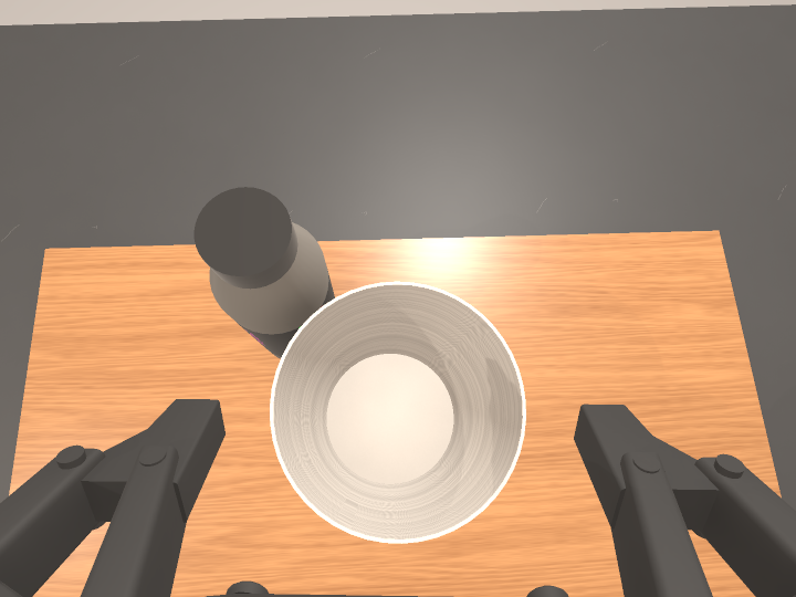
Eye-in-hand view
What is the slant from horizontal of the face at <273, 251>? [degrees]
0
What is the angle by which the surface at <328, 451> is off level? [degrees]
76
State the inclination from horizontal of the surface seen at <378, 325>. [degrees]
83
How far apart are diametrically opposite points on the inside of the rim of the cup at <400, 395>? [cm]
8.5
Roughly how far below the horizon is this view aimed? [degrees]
74
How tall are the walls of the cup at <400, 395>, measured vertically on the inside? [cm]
9.2
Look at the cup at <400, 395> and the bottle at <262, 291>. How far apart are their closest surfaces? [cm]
0.5
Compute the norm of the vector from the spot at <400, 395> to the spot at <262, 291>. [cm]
11.7
